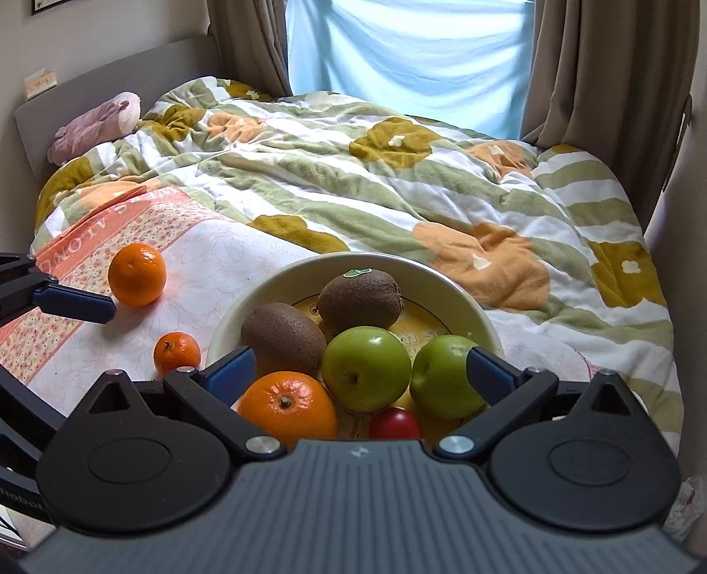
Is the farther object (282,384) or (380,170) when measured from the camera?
(380,170)

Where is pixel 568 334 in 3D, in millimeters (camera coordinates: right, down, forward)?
(347, 104, 453)

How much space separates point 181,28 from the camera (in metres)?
1.15

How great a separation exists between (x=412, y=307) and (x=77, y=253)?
437 mm

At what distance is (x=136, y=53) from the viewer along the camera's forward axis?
3.302ft

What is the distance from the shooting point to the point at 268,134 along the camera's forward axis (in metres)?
0.99

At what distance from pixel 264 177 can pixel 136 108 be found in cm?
67.8

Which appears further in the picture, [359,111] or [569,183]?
[359,111]

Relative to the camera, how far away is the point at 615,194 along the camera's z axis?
2.222ft

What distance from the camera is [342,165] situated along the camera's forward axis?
82.8 centimetres

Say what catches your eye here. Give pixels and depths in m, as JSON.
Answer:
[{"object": "rumpled quilt", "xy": [354, 186], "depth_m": 0.764}]

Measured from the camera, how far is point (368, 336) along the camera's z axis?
0.19 metres

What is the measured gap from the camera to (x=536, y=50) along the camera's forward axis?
794mm

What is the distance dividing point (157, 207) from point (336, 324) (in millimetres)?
340

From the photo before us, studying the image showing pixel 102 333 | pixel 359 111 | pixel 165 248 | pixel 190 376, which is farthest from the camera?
pixel 359 111

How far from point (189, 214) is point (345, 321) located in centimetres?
28.7

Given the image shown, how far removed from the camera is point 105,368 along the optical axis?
21.9 centimetres

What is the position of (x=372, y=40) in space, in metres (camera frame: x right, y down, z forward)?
(0.069, -1.036, 1.215)
